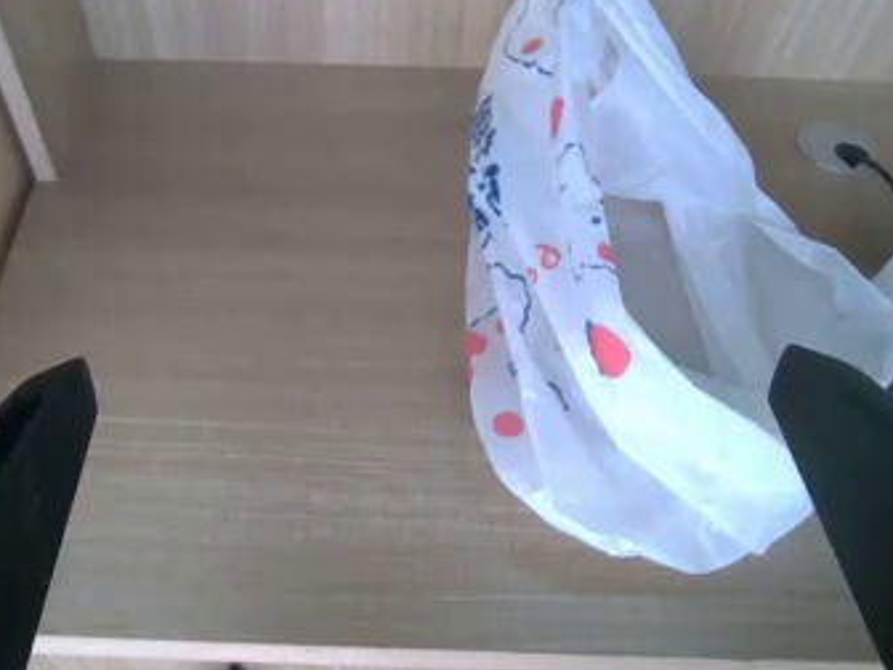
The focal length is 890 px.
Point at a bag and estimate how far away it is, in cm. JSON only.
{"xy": [652, 283], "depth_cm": 54.6}
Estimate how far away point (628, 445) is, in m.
0.42
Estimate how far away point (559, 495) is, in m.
0.42
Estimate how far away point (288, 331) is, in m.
0.53
